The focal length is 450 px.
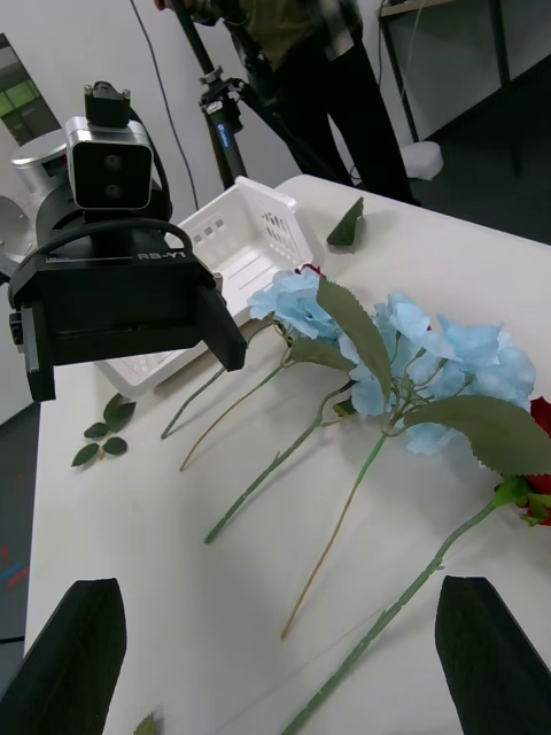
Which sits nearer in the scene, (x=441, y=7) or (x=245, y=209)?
(x=245, y=209)

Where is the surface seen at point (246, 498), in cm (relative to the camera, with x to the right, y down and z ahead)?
(-2.4, 13.5, 46.7)

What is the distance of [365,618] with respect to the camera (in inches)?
13.22

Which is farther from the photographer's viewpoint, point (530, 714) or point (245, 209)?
point (245, 209)

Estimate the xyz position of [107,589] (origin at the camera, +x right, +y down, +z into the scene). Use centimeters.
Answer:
(-3.6, 4.9, 9.9)

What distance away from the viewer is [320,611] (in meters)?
0.354

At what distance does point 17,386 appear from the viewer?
8.230ft

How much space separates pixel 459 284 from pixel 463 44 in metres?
2.484

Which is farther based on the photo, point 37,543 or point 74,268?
point 37,543

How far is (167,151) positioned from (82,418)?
1737 millimetres

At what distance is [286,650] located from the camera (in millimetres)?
346

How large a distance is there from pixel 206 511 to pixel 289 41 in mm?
1415

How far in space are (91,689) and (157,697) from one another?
0.354m

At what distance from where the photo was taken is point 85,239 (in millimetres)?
270

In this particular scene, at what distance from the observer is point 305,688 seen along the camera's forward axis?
0.322 metres

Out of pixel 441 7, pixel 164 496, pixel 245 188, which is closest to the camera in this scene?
pixel 164 496

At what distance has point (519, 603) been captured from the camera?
0.297 m

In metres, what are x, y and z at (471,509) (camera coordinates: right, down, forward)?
(0.159, 0.111, 0.354)

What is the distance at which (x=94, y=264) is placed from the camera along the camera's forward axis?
24.7 cm

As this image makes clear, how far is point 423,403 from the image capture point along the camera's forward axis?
0.346 meters

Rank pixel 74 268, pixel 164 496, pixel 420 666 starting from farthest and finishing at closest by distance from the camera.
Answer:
pixel 164 496 > pixel 420 666 > pixel 74 268

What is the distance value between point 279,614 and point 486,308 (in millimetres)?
372

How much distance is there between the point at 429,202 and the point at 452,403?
2083 millimetres
